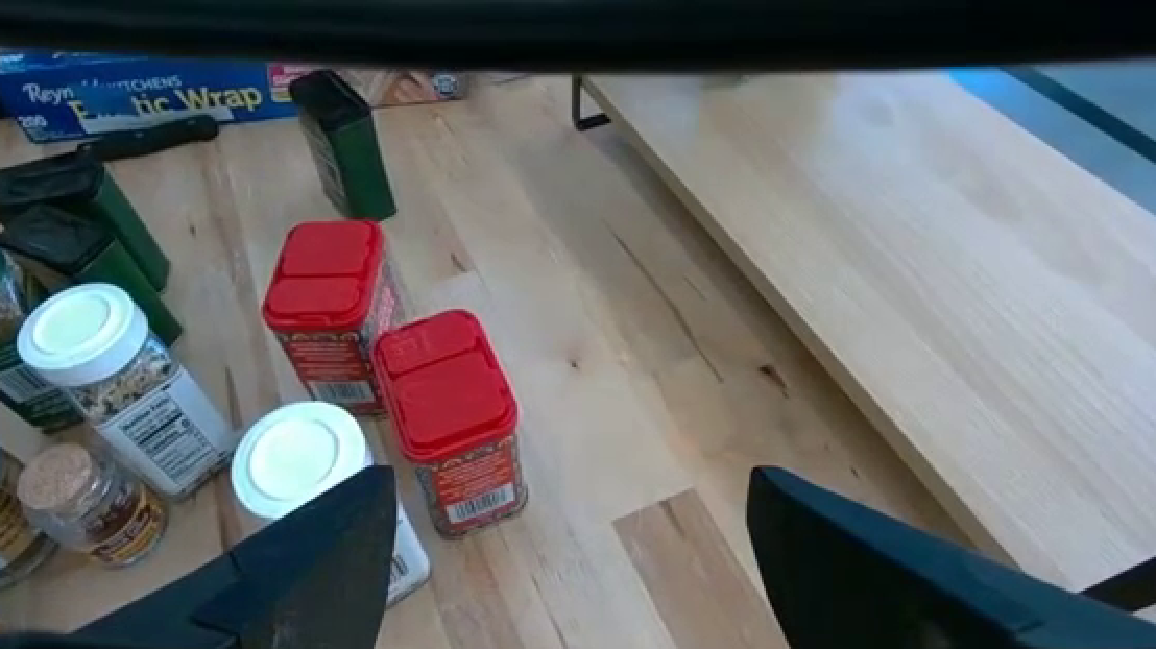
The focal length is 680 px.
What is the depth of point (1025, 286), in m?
0.321
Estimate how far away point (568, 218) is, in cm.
43.5
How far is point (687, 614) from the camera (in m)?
0.286
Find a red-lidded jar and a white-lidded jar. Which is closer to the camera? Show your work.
Red-lidded jar: at (449, 397), depth ~ 26.1 cm
White-lidded jar: at (301, 449), depth ~ 22.2 cm
Compare the depths: 22.2 < 26.1
Closer: white-lidded jar
